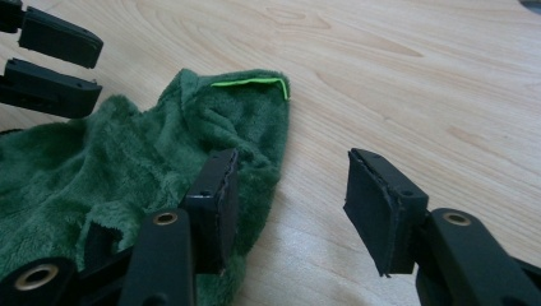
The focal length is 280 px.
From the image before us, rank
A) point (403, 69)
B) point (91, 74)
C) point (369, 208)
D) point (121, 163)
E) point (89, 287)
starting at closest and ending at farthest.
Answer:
point (89, 287) < point (369, 208) < point (121, 163) < point (403, 69) < point (91, 74)

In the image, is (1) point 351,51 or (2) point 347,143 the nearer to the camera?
(2) point 347,143

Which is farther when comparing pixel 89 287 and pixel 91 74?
pixel 91 74

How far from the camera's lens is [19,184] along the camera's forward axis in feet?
0.48

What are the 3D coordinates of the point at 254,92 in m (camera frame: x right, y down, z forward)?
(-0.009, -0.035, 0.162)

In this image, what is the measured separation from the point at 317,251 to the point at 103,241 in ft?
0.30

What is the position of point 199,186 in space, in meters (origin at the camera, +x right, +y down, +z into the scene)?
(-0.019, 0.009, 0.076)

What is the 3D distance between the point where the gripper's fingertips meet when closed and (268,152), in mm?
44

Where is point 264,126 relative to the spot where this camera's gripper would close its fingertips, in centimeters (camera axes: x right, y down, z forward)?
(-1.2, -2.1, 4.5)

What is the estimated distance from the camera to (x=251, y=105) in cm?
16.1

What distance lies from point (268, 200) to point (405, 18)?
190 millimetres

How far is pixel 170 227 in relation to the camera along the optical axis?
64 millimetres

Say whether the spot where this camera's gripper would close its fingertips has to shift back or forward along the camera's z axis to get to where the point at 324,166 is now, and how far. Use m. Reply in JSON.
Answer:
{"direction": "forward", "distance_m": 0.047}

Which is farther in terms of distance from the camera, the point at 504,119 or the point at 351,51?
the point at 351,51

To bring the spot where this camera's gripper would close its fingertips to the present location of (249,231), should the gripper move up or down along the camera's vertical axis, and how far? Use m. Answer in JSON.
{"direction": "down", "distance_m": 0.027}

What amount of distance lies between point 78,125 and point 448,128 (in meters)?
0.23

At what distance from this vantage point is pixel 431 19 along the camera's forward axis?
0.21m

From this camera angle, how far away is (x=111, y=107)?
17.5 centimetres

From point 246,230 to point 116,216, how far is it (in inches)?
2.00

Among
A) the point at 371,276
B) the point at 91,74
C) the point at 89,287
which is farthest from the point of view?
the point at 91,74

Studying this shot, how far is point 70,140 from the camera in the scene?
167 millimetres

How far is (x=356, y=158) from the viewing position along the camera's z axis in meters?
0.10

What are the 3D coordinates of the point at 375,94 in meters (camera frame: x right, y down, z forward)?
(0.069, -0.038, 0.182)

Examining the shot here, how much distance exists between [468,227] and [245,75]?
13.3cm

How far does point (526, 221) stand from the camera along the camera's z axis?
133mm

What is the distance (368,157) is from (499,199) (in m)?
0.10

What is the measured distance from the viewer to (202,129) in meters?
0.16
